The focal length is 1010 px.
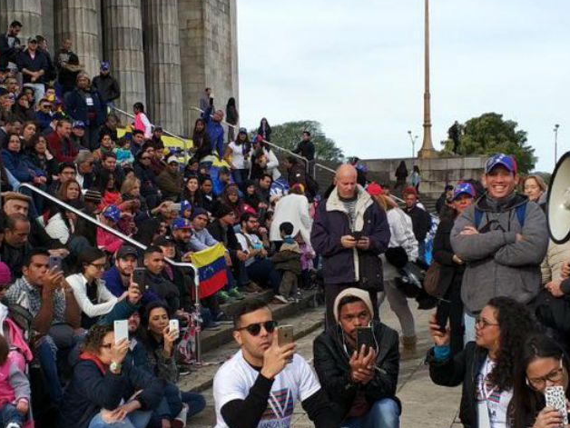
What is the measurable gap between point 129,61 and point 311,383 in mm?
22496

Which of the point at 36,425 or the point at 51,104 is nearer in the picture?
the point at 36,425

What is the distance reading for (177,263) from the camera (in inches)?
477

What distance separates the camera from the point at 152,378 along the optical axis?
751 cm

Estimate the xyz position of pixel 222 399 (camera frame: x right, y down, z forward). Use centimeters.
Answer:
(-34, 101, 548)

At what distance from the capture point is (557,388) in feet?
16.2

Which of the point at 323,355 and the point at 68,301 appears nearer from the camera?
the point at 323,355

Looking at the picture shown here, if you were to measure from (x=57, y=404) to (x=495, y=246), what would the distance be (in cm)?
346

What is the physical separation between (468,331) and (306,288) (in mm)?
8989

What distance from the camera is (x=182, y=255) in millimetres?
13186

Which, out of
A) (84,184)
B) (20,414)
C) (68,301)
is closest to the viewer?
(20,414)

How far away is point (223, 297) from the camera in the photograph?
14.5 meters

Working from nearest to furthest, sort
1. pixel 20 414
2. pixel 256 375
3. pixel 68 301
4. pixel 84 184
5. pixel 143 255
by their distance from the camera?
pixel 256 375, pixel 20 414, pixel 68 301, pixel 143 255, pixel 84 184

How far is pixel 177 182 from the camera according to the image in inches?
679

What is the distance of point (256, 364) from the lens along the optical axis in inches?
220

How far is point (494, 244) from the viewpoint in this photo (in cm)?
731

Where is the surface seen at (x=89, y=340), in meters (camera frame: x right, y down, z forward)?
(-1.40, 0.91, 7.17)

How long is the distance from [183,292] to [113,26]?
16.6 m

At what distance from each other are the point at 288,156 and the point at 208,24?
21.5 feet

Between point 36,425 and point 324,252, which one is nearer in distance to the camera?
point 36,425

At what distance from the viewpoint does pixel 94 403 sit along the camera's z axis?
709 centimetres

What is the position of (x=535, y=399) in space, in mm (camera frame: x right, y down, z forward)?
(1298, 959, 5254)

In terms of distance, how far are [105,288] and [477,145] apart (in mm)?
50125
